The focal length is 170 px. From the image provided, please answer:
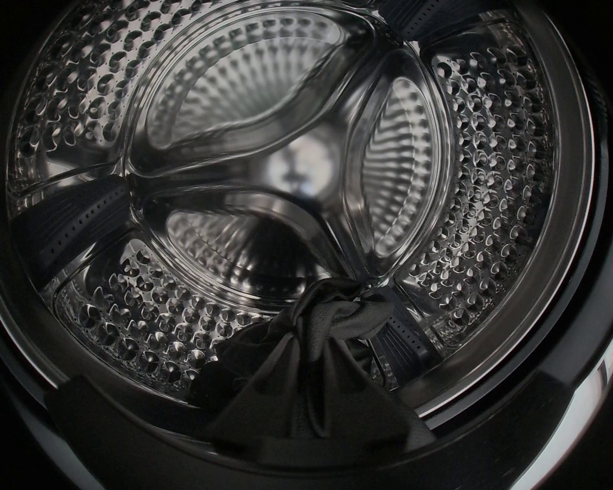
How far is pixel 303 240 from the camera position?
0.794ft

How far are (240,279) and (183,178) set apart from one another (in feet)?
0.605

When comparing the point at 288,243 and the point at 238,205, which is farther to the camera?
the point at 288,243

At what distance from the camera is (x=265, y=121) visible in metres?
0.147

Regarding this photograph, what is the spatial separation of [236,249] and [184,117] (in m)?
0.202

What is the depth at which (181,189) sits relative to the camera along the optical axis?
0.179 metres

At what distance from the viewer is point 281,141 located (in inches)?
6.16

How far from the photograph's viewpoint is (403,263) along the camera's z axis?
0.290 meters

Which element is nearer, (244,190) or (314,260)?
(244,190)

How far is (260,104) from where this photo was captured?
0.467 feet

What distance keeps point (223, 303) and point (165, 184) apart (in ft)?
0.677

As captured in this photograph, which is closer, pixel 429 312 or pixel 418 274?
pixel 429 312

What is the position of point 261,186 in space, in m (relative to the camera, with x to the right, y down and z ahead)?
(-0.052, -0.069, 0.184)

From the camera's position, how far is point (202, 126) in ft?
0.485

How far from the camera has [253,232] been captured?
237 millimetres

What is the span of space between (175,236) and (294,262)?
19.7 cm

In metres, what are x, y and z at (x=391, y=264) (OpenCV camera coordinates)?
(0.166, 0.039, 0.300)
